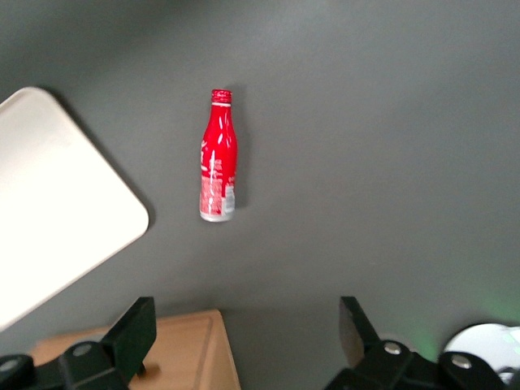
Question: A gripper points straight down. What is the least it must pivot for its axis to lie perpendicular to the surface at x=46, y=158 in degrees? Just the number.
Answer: 0

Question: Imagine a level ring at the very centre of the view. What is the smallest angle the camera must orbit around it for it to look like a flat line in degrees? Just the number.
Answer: 74

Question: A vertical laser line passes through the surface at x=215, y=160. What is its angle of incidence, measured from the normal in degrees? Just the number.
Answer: 3

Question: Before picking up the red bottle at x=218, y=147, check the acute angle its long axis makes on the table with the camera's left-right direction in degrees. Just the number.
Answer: 87

